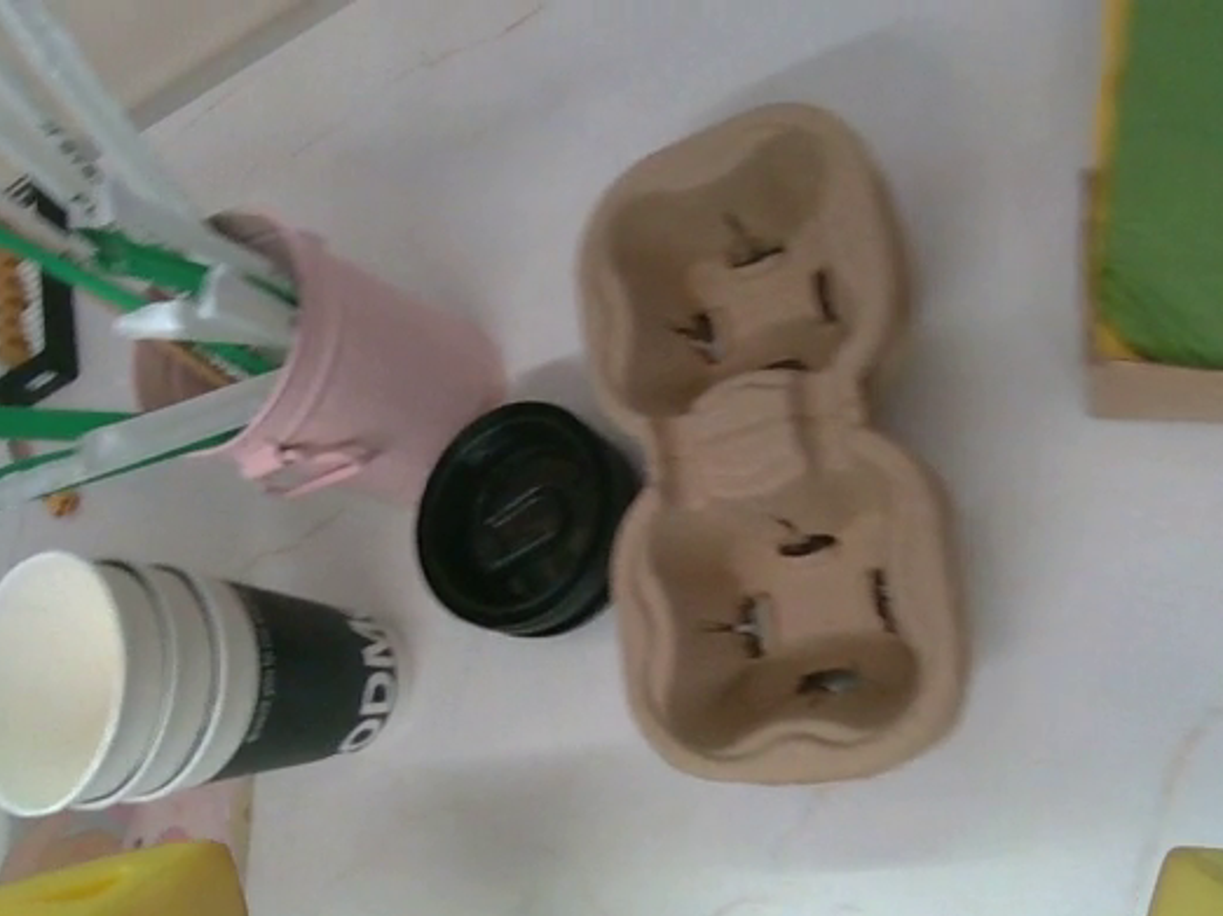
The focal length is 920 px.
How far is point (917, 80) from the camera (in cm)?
34.7
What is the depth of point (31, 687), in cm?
33.2
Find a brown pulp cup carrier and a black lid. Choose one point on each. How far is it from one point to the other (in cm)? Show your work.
Brown pulp cup carrier: pixel (786, 596), depth ~ 32.0 cm
Black lid: pixel (530, 493), depth ~ 37.2 cm
Offset in the image plane ~ 10.5 cm
Depth offset = 37.2 - 32.0 = 5.2 cm
Distance = sqrt(offset in the image plane**2 + depth offset**2) = sqrt(10.5**2 + 5.2**2) = 11.7 cm
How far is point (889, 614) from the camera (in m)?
0.298
